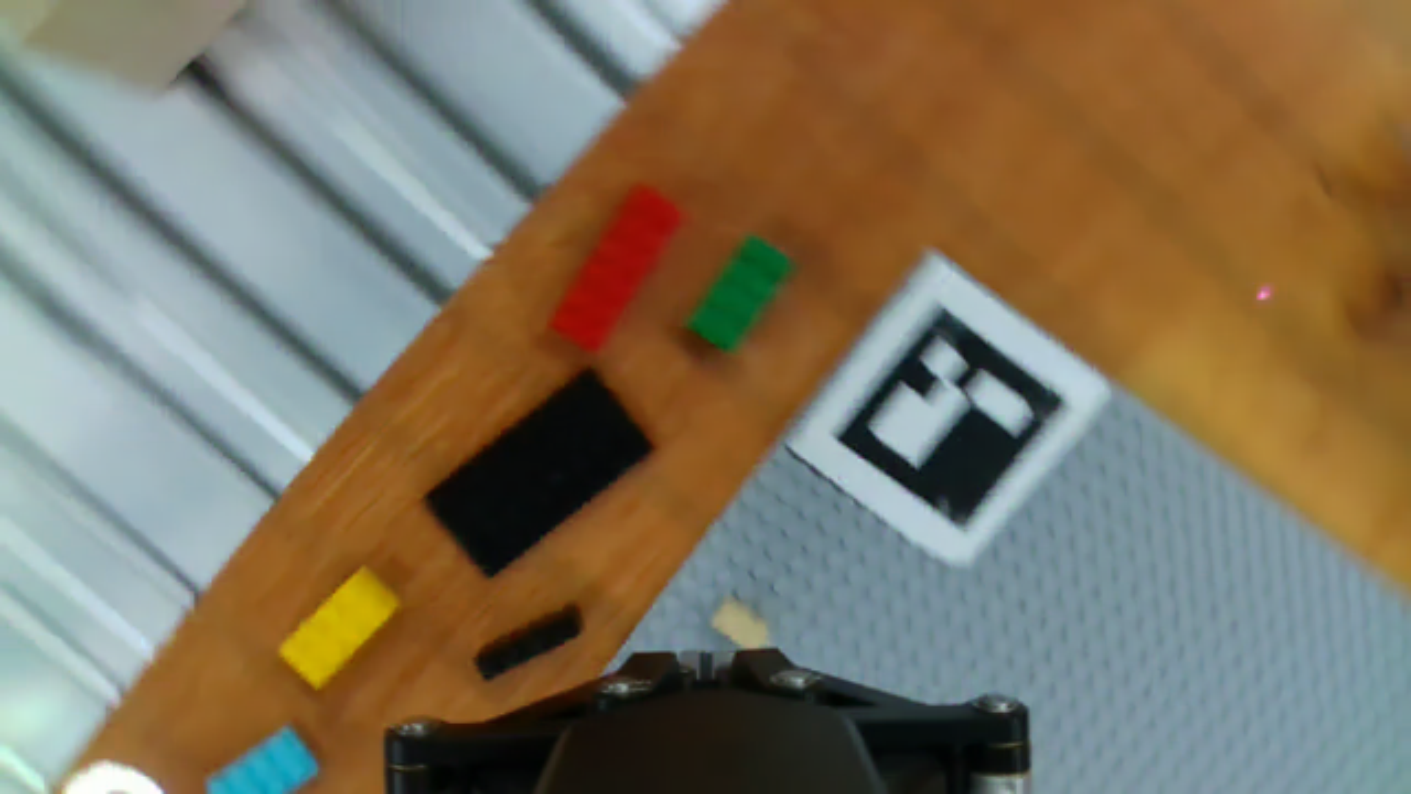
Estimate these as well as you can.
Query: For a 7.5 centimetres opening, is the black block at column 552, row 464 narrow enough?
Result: Yes.
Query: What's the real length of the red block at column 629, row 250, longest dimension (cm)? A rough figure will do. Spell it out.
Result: Five centimetres.
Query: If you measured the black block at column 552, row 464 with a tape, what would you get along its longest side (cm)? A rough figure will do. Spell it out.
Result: Six centimetres.
